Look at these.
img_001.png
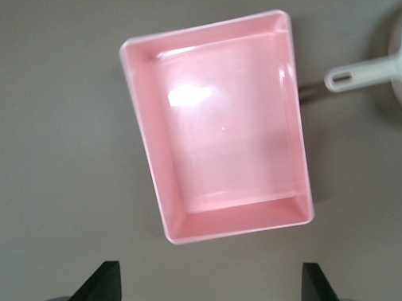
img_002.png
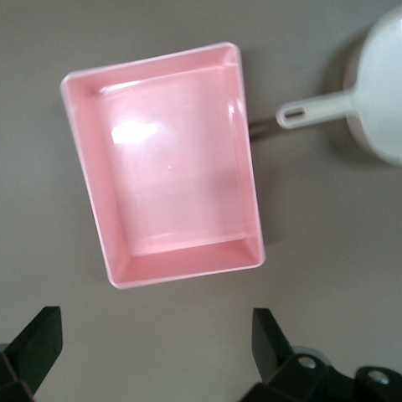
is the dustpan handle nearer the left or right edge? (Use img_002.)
right
